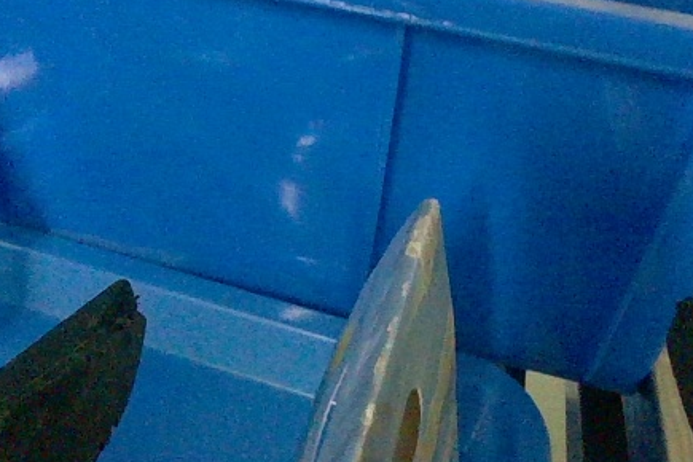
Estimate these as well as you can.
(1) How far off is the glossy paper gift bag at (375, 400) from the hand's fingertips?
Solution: About 16 millimetres
